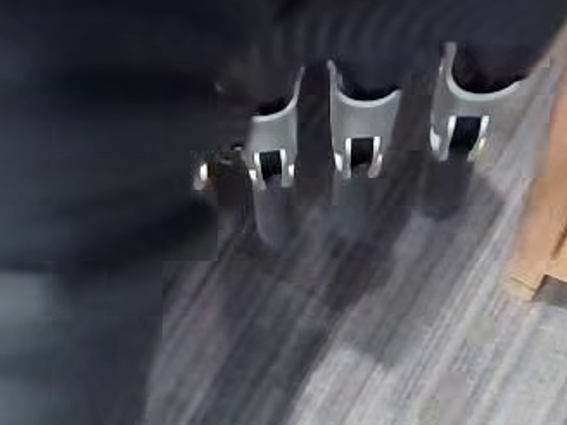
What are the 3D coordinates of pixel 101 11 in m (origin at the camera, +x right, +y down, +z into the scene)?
(-0.024, -0.026, 0.077)

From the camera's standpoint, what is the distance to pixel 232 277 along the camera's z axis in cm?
105.1

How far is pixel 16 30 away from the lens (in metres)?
0.074

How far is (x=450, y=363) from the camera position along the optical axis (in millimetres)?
865

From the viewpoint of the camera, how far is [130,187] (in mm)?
92

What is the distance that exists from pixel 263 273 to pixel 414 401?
14.27 inches

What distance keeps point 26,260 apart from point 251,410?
904 millimetres

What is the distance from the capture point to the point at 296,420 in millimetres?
881

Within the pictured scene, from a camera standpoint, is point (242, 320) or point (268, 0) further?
point (242, 320)

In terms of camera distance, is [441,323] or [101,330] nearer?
[101,330]

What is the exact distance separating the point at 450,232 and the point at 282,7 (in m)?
0.927

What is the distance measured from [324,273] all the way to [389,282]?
11.9 centimetres

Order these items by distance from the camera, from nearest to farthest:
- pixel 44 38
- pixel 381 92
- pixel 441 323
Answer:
pixel 44 38 → pixel 381 92 → pixel 441 323

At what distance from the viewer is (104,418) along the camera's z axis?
11.6 centimetres

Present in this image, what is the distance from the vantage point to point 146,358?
0.119m

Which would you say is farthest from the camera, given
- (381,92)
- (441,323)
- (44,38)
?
(441,323)

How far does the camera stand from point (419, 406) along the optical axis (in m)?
0.840

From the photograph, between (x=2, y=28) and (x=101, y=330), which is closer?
(x=2, y=28)

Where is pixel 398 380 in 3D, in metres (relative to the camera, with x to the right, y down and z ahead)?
(0.189, 0.275, 0.872)

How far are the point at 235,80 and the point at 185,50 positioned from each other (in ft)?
0.059

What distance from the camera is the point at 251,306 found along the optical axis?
3.314 ft

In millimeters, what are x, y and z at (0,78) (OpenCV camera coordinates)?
(-36, -17, 71)

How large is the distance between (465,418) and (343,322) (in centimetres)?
25.3
